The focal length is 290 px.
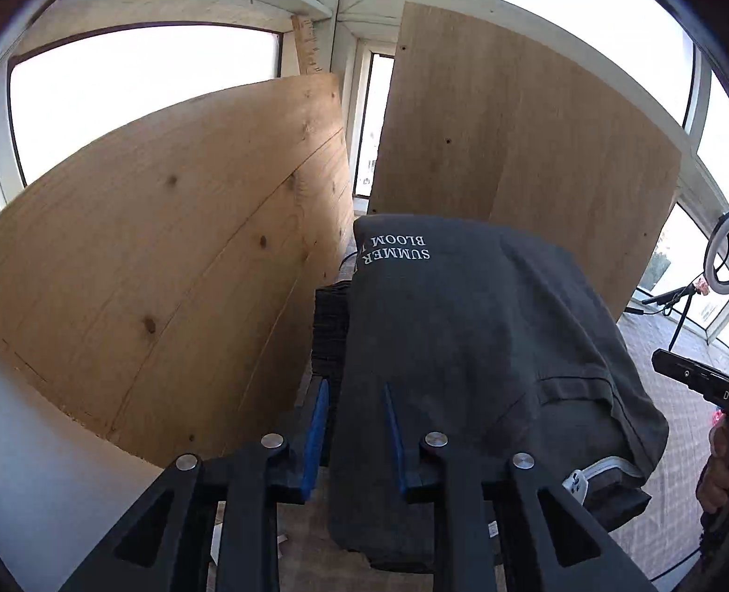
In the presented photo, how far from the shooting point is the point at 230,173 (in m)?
0.147

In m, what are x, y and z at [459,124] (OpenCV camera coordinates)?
(0.115, -0.209, 0.289)

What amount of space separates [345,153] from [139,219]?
0.341 m

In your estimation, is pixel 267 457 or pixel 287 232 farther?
pixel 287 232

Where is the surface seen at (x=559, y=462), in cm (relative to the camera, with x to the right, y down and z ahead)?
(11.3, 9.4, 11.5)

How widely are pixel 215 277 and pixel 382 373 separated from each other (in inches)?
4.22

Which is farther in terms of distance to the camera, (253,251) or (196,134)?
(253,251)

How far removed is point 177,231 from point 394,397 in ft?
0.404

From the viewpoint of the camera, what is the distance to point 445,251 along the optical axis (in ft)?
0.634

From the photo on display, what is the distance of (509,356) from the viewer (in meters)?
0.145

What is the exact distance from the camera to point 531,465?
0.197 feet

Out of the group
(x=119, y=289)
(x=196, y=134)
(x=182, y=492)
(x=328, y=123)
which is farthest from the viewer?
(x=328, y=123)

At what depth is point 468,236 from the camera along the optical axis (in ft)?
0.679

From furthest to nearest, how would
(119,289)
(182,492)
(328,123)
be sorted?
(328,123), (119,289), (182,492)

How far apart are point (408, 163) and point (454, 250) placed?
0.609 ft

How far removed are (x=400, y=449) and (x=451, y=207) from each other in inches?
13.08

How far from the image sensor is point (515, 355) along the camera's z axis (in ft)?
0.482

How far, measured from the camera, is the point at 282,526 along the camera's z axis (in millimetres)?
185

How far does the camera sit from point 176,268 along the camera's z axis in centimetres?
11.6

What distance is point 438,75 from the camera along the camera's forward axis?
25.7 centimetres

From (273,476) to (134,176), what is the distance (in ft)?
0.402

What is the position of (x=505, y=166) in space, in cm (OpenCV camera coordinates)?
(17.9, -16.7, 30.7)

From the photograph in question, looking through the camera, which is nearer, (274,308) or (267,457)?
(267,457)
